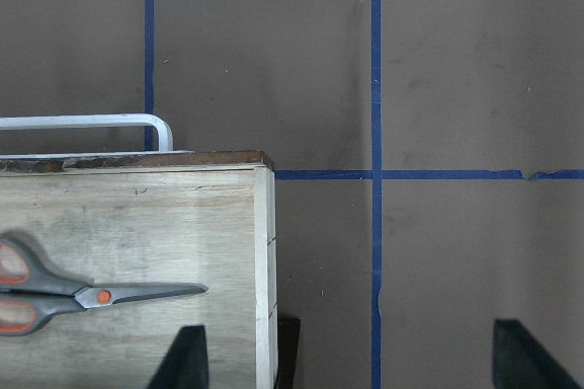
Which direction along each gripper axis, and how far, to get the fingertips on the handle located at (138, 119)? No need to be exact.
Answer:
14 centimetres left, 7 centimetres up and 20 centimetres forward from the fingertips.
